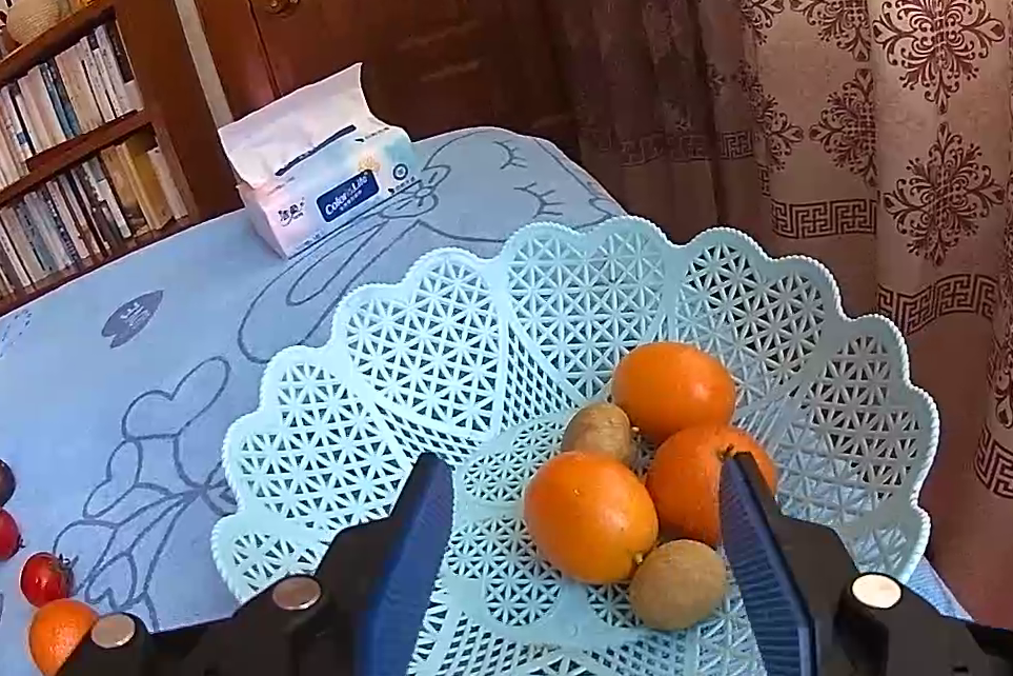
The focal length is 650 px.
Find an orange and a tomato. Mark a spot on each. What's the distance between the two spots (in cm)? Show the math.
Orange: pixel (589, 517), depth: about 17.5 cm
Tomato: pixel (52, 570), depth: about 19.9 cm
Offset in the image plane: about 24.6 cm
Depth offset = 19.9 - 17.5 = 2.4 cm
Total distance = sqrt(offset in the image plane^2 + depth offset^2) = sqrt(24.6^2 + 2.4^2) = 24.7 cm
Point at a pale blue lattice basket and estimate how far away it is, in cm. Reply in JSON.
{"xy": [472, 360], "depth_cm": 26.5}
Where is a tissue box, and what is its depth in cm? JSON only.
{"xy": [315, 160], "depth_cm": 44.3}
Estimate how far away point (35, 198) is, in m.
1.101
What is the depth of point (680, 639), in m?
0.169
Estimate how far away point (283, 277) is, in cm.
40.7
